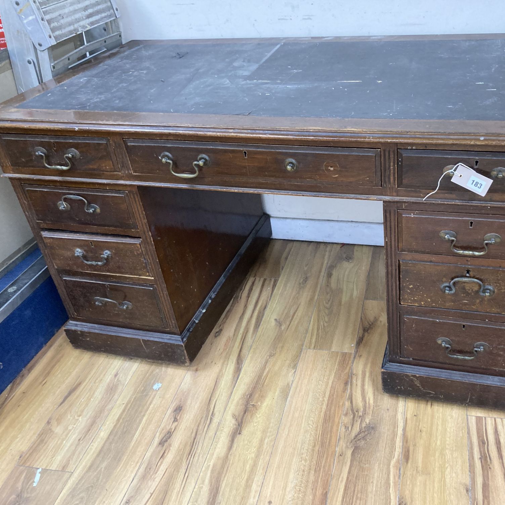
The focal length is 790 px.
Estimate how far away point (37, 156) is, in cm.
182.6
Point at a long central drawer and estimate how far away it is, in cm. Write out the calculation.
Pixel: (254, 163)
Edge pixels: (128, 157), (379, 167)
Apparent size = √((379 - 128)² + (167 - 157)²) = 251 px
Physical size ≈ 53.8 cm
Distance from the camera = focal length · physical size / apparent size = 790 · 53.8 / 251 = 169.3 cm
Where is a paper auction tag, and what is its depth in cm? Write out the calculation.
Pixel: (471, 179)
Edge pixels: (454, 170), (488, 189)
Apparent size = √((488 - 454)² + (189 - 170)²) = 39 px
Physical size ≈ 7.8 cm
Distance from the camera = focal length · physical size / apparent size = 790 · 7.8 / 39 = 158.0 cm
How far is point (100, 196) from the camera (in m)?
1.875
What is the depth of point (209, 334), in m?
2.272
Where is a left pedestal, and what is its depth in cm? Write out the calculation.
Pixel: (144, 262)
Edge pixels: (41, 249), (245, 272)
Apparent size = √((245 - 41)² + (272 - 249)²) = 205 px
Physical size ≈ 53.7 cm
Distance from the camera = focal length · physical size / apparent size = 790 · 53.7 / 205 = 206.9 cm
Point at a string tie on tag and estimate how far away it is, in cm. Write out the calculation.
Pixel: (441, 179)
Edge pixels: (422, 200), (459, 163)
Apparent size = √((459 - 422)² + (200 - 163)²) = 52 px
Physical size ≈ 10.6 cm
Distance from the camera = focal length · physical size / apparent size = 790 · 10.6 / 52 = 161.0 cm
